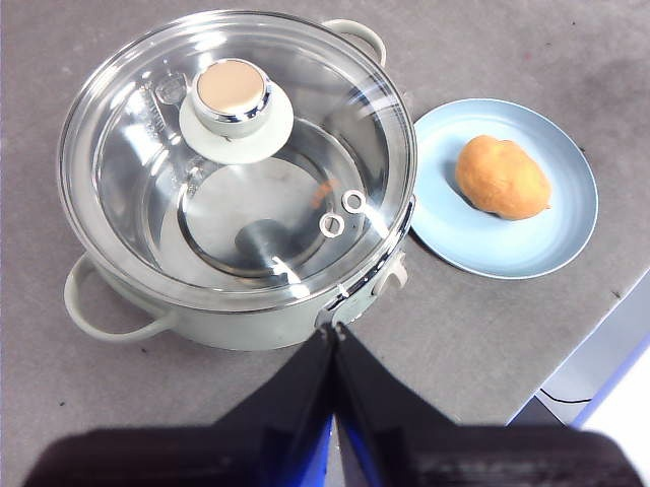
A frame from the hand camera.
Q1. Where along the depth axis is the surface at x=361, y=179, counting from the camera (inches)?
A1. 15.6 in.

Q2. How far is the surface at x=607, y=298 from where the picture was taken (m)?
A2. 0.440 m.

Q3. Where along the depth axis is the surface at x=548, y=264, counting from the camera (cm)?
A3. 43.6 cm.

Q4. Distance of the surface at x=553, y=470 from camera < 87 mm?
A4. Yes.

